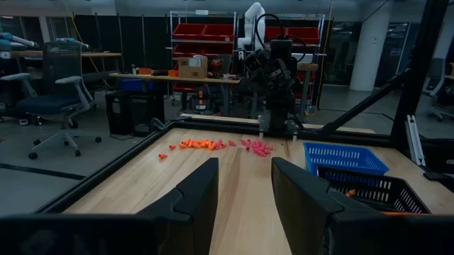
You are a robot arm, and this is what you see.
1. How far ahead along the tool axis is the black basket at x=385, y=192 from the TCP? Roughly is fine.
0.27 meters
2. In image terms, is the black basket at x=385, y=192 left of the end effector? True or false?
false
